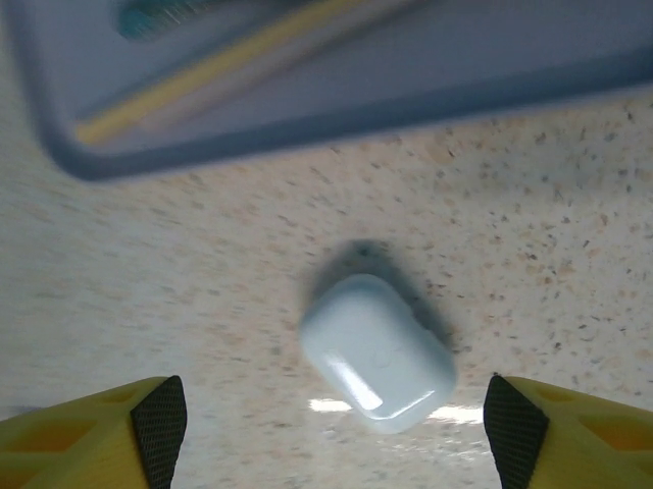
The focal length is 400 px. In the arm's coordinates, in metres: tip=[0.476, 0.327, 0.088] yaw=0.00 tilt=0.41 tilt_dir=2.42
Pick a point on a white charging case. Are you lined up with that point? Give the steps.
White charging case: at (389, 366)
Spot straight below the gripper: (379, 318)
Error right in the picture ≈ 0.004 m
Error up in the picture ≈ -0.017 m
Picture right, in the arm's axes = (cos(yaw), sin(yaw)) = (cos(0.00), sin(0.00)) = (1.000, 0.000)
Picture up, in the arm's axes = (-sin(yaw), cos(yaw)) = (0.000, 1.000)
Move = error right × picture right + error up × picture up = 0.004 × (1.000, 0.000) + (-0.017) × (0.000, 1.000) = (0.004, -0.017) m
Goal = tip + move = (0.476, 0.327) + (0.004, -0.017) = (0.480, 0.310) m
Distance to move = √(0.004² + (-0.017)²) = 0.017 m
Lined up (within 0.02 m)? 0.017 < 0.02, so yes
